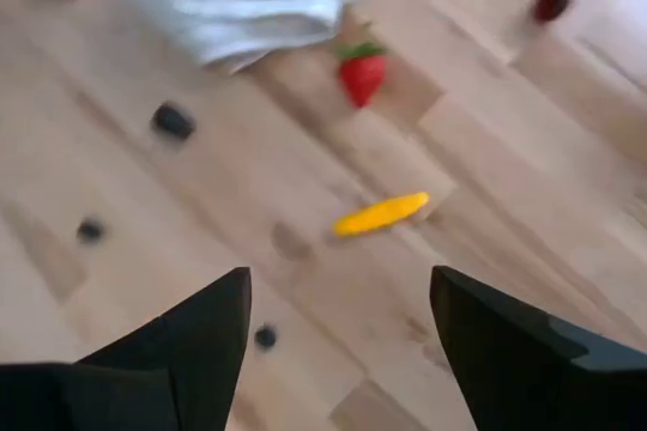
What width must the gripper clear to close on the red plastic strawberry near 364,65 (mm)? 30 millimetres
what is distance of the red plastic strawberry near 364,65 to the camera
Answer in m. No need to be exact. 0.25 metres
